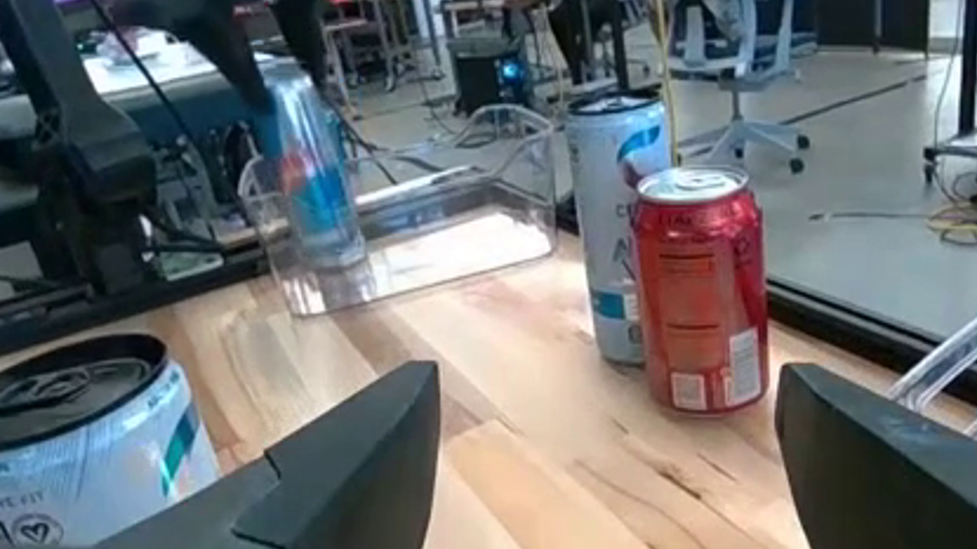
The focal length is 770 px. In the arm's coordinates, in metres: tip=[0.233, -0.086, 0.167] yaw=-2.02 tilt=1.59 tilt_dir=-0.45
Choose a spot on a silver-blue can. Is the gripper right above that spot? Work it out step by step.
Silver-blue can: pixel (71, 437)
Going straight down, the gripper lands: below the picture
Offset right in the picture ≈ -0.126 m
Offset up in the picture ≈ 0.056 m
Picture right, in the arm's axes = (cos(yaw), sin(yaw)) = (cos(-2.02), sin(-2.02)) = (-0.434, -0.901)
Picture up, in the arm's axes = (-sin(yaw), cos(yaw)) = (0.901, -0.434)
Move = offset right × picture right + offset up × picture up = -0.126 × (-0.434, -0.901) + 0.056 × (0.901, -0.434) = (0.105, 0.089) m
Goal = tip + move = (0.233, -0.086) + (0.105, 0.089) = (0.338, 0.003) m
Distance to move = √(0.105² + 0.089²) = 0.138 m
Lined up (within 0.02 m)? 0.138 ≥ 0.02, so no
